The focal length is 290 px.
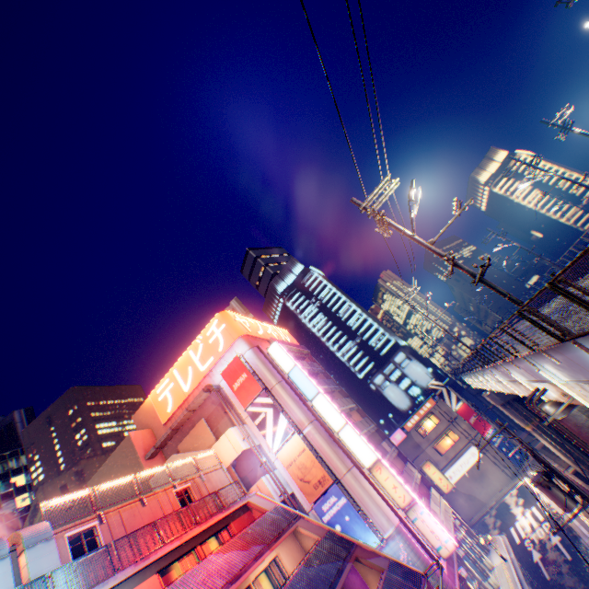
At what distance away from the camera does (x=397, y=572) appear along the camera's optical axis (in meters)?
15.9

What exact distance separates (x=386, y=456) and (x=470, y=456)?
708 inches

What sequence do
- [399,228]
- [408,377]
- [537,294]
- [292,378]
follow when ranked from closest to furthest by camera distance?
[537,294]
[399,228]
[292,378]
[408,377]

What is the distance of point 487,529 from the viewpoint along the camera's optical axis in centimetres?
3297

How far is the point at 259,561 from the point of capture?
48.3 feet

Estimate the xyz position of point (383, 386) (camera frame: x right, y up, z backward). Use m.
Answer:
(21.86, -22.54, -72.50)

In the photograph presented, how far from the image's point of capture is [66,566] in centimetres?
1208

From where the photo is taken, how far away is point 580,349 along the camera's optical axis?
7.00 m

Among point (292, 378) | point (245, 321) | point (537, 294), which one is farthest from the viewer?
point (245, 321)

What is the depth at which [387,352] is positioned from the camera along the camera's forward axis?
74.1 m

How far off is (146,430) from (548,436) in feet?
132

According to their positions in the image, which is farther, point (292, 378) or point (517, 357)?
point (292, 378)

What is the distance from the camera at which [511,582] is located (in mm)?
23375

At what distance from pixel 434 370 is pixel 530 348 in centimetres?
6653

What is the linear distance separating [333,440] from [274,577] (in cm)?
969

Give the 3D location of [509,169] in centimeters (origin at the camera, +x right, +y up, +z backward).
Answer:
(1654, 960, -2267)

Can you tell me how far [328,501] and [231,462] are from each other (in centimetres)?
810

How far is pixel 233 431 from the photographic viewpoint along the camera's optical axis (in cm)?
2477

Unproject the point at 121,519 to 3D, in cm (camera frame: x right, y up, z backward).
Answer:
(-871, -1135, -1486)

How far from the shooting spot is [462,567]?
69.6 ft

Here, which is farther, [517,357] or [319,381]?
[319,381]

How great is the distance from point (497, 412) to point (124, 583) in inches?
2280
